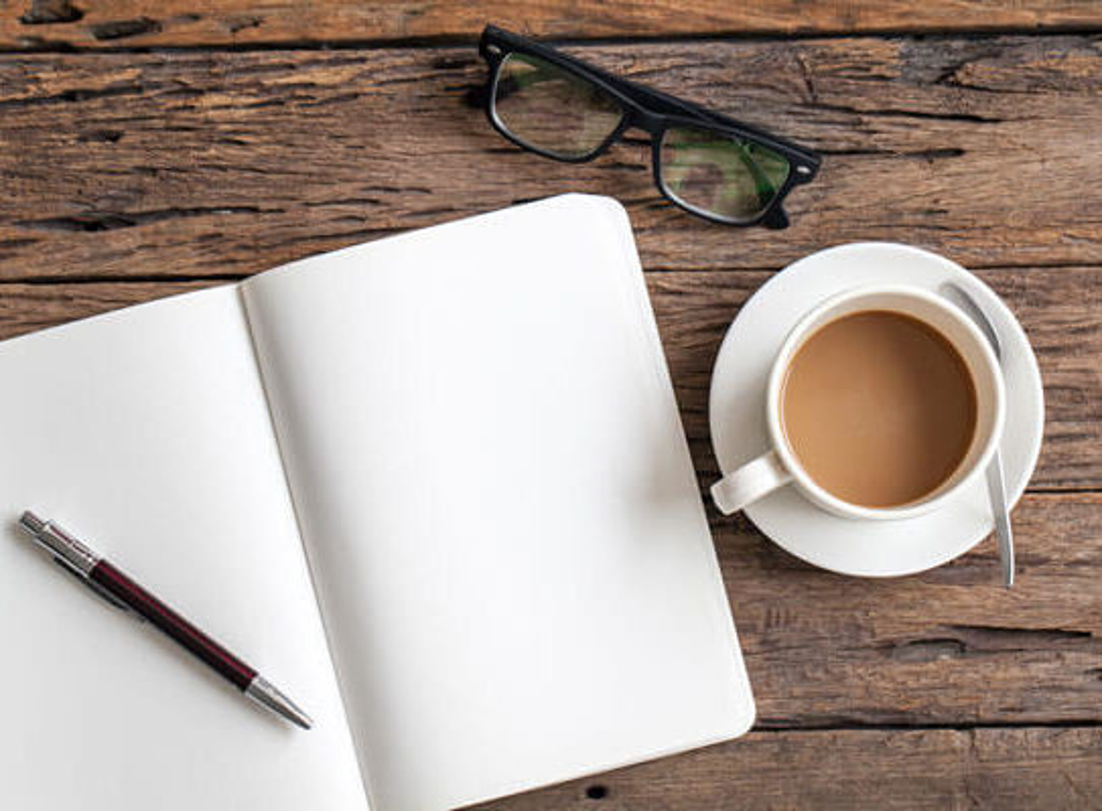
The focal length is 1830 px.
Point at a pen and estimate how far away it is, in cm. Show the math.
Position in the image: (159, 615)
Edge pixels: (21, 518), (311, 724)
Size in the image = √((311 - 21)² + (724 - 518)²) = 356 px
True size ≈ 13.8 cm
Distance = focal length · true size / size in the image = 1830 · 13.8 / 356 = 70.9 cm
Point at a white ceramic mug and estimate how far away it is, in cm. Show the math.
Position in the image: (786, 457)
Edge pixels: (715, 501), (985, 339)
Size in the image = √((985 - 715)² + (501 - 339)²) = 315 px
True size ≈ 11.7 cm
Distance = focal length · true size / size in the image = 1830 · 11.7 / 315 = 68.0 cm
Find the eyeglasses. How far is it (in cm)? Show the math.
Position in the image: (674, 128)
Edge pixels: (479, 51), (808, 181)
Size in the image = √((808 - 479)² + (181 - 51)²) = 354 px
True size ≈ 14.5 cm
Distance = focal length · true size / size in the image = 1830 · 14.5 / 354 = 75.0 cm
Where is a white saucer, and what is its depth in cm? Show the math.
Position in the image: (753, 434)
Edge pixels: (786, 268), (993, 576)
Size in the image = √((993 - 786)² + (576 - 268)²) = 371 px
True size ≈ 14.6 cm
Distance = focal length · true size / size in the image = 1830 · 14.6 / 371 = 72.0 cm
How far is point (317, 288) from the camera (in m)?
0.714
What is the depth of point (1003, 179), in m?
0.756
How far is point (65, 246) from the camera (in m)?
0.759
